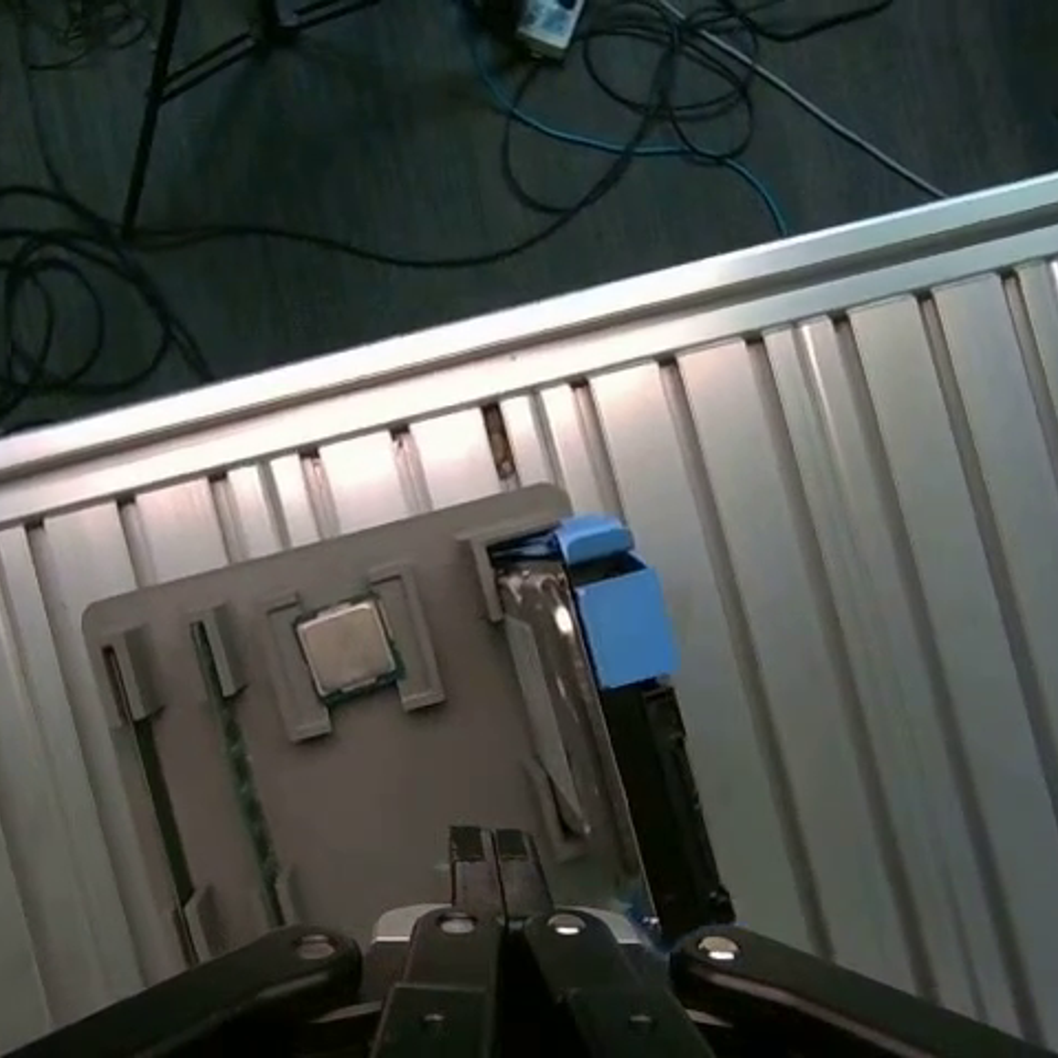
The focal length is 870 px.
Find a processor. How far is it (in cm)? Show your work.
Location: (344, 646)
Edge pixels: (333, 606), (361, 690)
Size in the image = √((361 - 333)² + (690 - 606)²) = 89 px
Physical size ≈ 3.5 cm
Depth = focal length · physical size / size in the image = 870 · 3.5 / 89 = 34.2 cm
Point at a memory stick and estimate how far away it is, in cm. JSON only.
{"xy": [234, 770], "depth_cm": 33.5}
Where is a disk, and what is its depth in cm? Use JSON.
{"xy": [622, 627], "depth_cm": 21.3}
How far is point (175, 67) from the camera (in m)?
1.217
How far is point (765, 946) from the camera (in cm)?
11.0
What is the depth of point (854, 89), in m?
1.261
